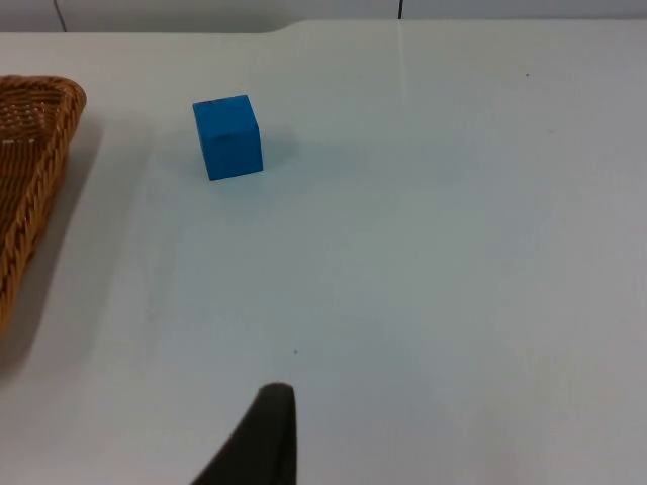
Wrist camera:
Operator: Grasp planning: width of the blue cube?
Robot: Around 0.051m.
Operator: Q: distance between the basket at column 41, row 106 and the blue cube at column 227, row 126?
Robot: Around 0.171m.
